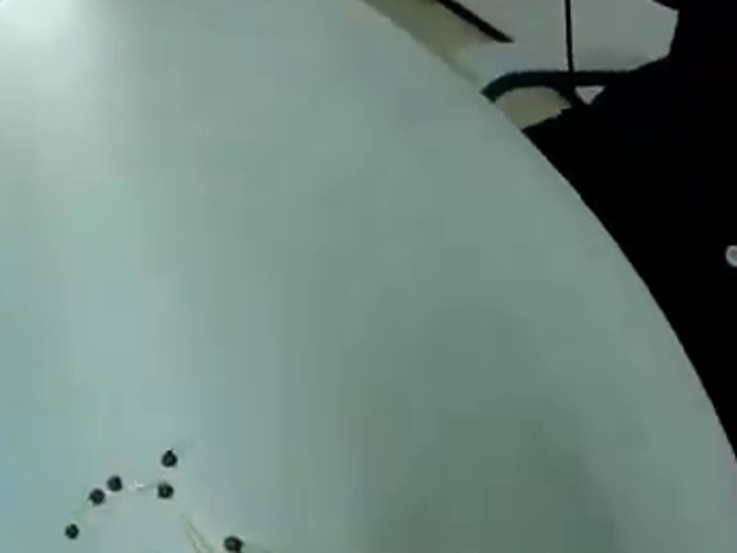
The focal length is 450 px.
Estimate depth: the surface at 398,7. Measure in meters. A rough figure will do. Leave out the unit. 1.74
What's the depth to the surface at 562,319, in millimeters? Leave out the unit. 156
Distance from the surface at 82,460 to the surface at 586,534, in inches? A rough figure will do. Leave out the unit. 7
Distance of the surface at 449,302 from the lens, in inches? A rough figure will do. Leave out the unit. 6
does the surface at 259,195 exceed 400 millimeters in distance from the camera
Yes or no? no
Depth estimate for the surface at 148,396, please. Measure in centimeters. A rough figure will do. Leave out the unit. 13
